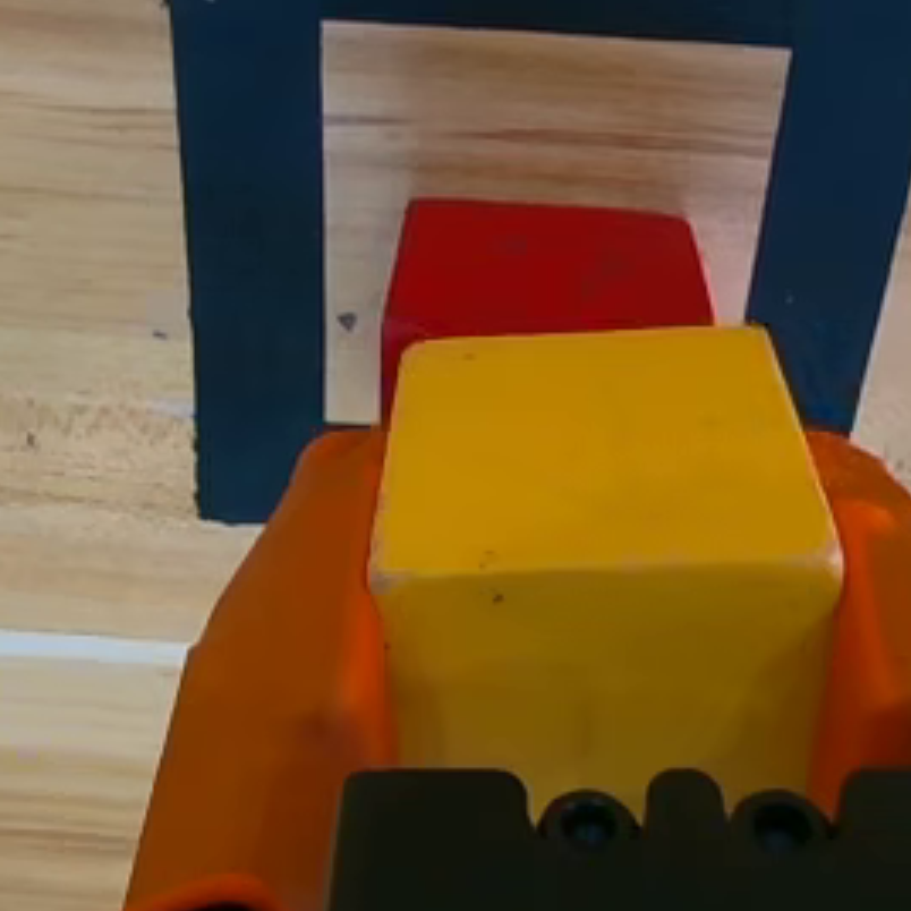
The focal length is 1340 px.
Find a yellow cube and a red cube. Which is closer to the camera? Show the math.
Yellow cube: at (599, 545), depth ≈ 11.4 cm
Red cube: at (545, 270), depth ≈ 17.6 cm
Comparison: 11.4 < 17.6
Answer: yellow cube
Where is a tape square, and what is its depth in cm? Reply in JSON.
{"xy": [246, 171], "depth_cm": 18.5}
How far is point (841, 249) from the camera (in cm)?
19.1
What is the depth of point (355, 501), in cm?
12.6
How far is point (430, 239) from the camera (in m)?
0.179
